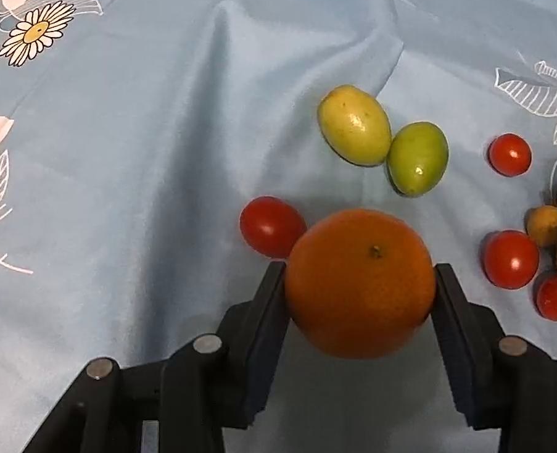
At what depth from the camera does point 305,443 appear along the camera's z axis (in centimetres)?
13.5

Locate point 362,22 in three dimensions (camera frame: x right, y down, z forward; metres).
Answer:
(0.050, -0.131, 0.214)

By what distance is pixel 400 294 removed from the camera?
93mm

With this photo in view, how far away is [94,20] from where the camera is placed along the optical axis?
0.225 meters

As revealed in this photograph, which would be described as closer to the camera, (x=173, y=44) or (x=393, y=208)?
(x=393, y=208)

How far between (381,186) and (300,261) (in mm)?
109

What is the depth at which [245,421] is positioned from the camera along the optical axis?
0.073 meters

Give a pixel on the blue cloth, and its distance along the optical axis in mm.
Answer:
(179, 95), 173 mm

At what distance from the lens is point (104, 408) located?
6.6 centimetres

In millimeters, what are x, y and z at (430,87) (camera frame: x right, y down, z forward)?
(96, -89, 218)

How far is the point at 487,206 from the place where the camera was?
0.661 ft

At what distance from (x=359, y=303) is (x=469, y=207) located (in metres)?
0.143

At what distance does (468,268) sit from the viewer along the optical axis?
0.596 ft

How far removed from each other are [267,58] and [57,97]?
0.133m

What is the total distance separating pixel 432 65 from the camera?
8.43 inches

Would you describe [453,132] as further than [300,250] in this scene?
Yes

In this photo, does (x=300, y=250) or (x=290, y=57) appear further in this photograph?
(x=290, y=57)
